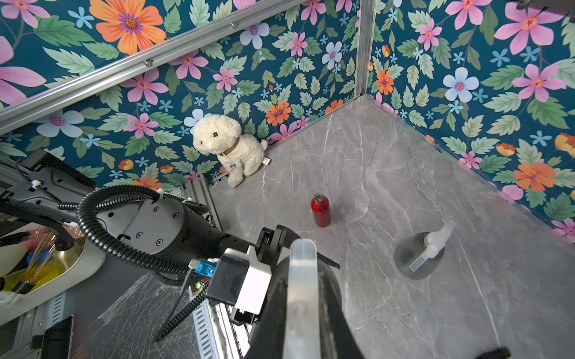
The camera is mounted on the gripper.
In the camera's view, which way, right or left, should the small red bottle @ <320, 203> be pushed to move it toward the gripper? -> Left.
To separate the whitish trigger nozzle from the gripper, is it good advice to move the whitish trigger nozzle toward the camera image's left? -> No.
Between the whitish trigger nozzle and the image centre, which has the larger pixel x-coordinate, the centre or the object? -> The object.
